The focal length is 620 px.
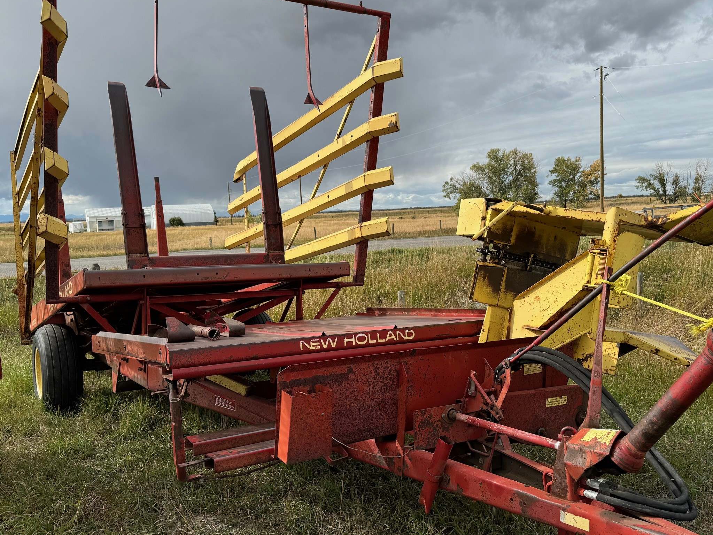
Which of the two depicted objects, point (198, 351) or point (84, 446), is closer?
point (198, 351)

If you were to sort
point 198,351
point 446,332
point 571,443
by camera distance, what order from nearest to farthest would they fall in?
point 571,443 → point 198,351 → point 446,332

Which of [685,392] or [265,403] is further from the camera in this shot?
[265,403]

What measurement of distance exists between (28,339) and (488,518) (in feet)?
14.7

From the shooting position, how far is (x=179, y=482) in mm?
3458

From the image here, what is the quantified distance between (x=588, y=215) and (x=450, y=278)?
8.38 meters

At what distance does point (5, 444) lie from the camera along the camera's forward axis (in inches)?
173

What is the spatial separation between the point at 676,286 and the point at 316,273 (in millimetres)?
7274

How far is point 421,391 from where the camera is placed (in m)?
2.77

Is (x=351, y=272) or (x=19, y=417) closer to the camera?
(x=19, y=417)

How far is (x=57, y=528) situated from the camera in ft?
10.1

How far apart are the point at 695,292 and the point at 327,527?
26.8 feet

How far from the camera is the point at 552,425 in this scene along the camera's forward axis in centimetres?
302

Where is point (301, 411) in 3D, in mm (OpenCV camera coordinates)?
(-210, 550, 2364)

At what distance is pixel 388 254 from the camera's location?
15.4 meters

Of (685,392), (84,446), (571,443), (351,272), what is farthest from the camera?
(351,272)

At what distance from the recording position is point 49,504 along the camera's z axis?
3.34 meters

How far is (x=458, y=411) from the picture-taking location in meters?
2.81

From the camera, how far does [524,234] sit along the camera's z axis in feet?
10.6

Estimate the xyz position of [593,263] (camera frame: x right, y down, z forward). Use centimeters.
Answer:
(99, -2, 260)

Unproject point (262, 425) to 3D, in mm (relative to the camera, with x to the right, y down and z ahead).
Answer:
(-483, 813, 3183)

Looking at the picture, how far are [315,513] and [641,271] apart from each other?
30.2ft

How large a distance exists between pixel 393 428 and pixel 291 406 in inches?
23.3
